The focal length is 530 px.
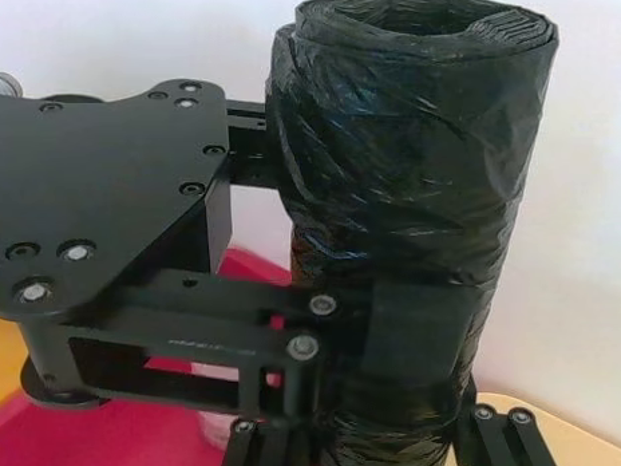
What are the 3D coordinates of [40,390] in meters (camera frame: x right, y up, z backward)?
(-0.047, -0.028, -0.095)

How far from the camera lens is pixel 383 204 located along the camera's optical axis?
0.100 metres

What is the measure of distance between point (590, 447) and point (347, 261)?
0.873 feet

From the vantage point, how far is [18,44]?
43.2cm

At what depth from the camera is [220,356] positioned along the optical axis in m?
0.096

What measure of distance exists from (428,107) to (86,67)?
14.70 inches

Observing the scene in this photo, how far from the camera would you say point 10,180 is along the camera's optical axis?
0.106 meters

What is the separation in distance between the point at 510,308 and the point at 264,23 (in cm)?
21.3

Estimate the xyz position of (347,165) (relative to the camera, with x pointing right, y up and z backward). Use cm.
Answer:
(0.7, 1.3, -9.9)

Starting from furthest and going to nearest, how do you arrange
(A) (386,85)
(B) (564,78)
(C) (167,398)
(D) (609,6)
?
(B) (564,78), (D) (609,6), (C) (167,398), (A) (386,85)

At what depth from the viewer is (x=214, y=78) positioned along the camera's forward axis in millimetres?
338

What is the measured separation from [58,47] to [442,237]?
0.394 metres

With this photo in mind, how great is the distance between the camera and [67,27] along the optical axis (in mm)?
391

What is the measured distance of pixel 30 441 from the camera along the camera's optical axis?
0.291 m

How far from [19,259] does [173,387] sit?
38 mm

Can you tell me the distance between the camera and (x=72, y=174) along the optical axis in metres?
0.109

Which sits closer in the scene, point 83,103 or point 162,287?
point 162,287

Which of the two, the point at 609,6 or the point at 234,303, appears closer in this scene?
the point at 234,303

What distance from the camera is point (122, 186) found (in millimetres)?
107

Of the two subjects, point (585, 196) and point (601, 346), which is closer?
point (585, 196)

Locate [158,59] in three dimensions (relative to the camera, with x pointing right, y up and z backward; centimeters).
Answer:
(-9.8, 11.3, -35.8)

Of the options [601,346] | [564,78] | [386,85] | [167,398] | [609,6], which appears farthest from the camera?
[601,346]

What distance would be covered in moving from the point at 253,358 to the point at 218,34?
269mm
